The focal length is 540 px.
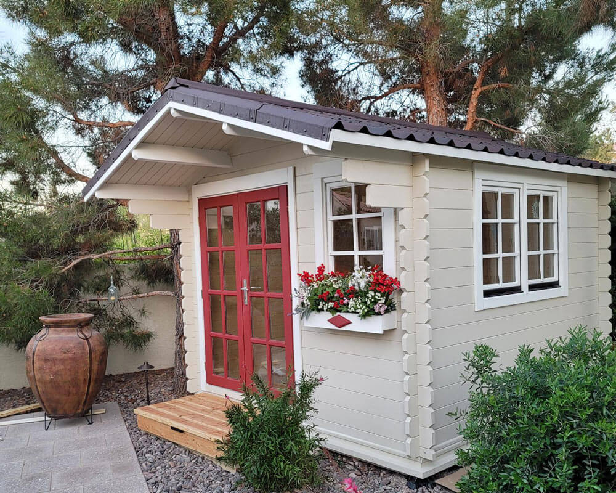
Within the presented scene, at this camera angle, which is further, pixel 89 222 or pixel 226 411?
pixel 89 222

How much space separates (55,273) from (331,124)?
4.20 meters

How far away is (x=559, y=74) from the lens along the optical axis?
6816 mm

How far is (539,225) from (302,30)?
3.84 m

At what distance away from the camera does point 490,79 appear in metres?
7.16

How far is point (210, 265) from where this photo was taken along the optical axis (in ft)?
17.1

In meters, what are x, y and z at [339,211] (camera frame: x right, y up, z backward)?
(0.23, 0.26, -3.90)

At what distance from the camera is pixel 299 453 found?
126 inches

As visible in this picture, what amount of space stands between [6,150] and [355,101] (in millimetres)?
4531

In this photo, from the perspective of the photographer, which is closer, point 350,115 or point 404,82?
point 350,115

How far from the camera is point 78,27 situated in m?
5.30

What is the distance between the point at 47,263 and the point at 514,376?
4.83 metres

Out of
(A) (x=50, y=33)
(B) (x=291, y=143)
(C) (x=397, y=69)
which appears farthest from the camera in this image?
(C) (x=397, y=69)

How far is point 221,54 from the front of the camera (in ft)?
20.2

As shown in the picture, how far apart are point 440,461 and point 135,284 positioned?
453 centimetres

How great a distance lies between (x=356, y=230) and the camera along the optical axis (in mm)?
3779

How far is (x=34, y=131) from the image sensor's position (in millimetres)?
5164

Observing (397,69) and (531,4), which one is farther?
(397,69)

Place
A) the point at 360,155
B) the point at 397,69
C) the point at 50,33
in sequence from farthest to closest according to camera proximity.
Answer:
the point at 397,69
the point at 50,33
the point at 360,155

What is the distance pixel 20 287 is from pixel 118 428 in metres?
1.78

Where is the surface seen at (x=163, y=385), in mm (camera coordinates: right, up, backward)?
(-1715, -1649, -6379)

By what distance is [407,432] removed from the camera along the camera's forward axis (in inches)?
136

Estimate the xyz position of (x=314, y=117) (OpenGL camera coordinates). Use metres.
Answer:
(0.04, 0.71, -2.94)
